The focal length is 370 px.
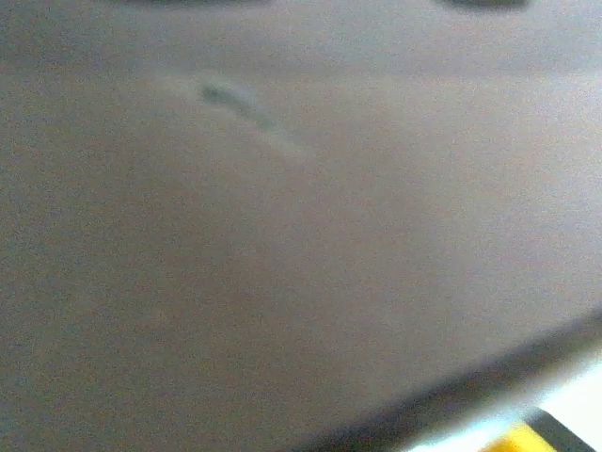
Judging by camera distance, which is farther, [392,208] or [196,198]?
[392,208]

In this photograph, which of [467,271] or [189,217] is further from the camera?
[467,271]

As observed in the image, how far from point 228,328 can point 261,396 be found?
0.019m

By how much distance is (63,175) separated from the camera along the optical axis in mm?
84

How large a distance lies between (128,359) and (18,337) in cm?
2.3

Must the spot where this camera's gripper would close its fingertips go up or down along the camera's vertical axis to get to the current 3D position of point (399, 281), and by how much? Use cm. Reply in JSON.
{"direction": "up", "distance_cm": 1.9}

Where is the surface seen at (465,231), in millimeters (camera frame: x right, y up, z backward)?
(58, -1, -126)

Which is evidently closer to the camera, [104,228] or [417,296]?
[104,228]

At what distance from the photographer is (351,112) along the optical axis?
0.115 meters

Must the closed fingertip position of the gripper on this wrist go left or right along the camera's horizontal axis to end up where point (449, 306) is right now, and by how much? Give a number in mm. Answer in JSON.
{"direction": "right", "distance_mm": 49}

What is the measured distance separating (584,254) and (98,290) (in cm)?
17.2

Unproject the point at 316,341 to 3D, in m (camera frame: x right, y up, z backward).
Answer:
(0.006, -0.031, -0.100)

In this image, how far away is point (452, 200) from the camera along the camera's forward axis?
0.125 metres

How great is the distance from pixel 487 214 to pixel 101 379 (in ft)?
0.420

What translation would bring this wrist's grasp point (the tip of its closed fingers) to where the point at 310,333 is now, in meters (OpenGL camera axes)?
(0.003, 0.006, -0.007)

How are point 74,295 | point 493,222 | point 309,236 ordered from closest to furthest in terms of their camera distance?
point 74,295, point 309,236, point 493,222

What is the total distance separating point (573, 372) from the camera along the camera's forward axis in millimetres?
138

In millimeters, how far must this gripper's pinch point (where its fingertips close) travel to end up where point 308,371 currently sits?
7

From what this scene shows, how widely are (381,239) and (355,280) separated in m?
0.016

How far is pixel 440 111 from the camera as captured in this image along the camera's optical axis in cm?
12.8

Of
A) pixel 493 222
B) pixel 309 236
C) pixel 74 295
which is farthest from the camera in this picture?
pixel 493 222

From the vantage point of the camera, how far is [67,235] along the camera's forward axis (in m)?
0.083

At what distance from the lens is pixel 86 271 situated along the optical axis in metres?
0.083

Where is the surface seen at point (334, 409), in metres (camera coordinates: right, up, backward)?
(0.011, -0.049, -0.099)

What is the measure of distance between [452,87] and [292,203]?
0.077 m

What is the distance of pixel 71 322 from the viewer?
0.266ft

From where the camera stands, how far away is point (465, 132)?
0.131 metres
